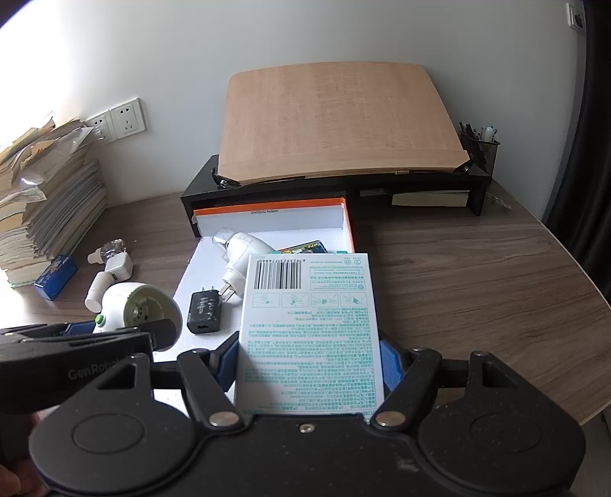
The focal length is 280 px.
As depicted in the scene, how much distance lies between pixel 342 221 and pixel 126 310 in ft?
1.046

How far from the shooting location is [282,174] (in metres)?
0.365

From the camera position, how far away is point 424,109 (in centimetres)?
40.2

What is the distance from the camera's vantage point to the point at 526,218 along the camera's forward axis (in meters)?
0.405

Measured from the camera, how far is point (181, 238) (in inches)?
17.32

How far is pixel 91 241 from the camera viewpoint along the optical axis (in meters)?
0.482

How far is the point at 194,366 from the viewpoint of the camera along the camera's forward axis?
0.081 m

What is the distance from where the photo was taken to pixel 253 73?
1.452 feet

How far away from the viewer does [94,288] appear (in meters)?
0.318

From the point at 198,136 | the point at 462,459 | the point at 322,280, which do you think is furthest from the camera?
the point at 198,136

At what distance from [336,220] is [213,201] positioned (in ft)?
0.599

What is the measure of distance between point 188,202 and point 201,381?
0.380 meters

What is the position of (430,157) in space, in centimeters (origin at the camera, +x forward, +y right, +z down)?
(36.3, 17.8, -16.0)

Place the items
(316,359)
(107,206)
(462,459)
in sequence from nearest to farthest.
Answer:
1. (462,459)
2. (316,359)
3. (107,206)

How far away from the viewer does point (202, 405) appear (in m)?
0.060

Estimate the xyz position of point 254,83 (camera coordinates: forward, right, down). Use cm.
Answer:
(43.5, -9.7, -33.8)

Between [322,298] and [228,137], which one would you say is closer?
[322,298]

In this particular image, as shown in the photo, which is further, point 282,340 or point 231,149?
point 231,149

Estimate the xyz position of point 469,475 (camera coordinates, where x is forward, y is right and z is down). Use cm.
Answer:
(3.5, 2.9, 3.8)

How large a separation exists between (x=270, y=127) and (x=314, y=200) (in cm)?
14.4

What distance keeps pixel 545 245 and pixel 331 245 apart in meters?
0.361

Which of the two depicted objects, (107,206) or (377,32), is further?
(107,206)
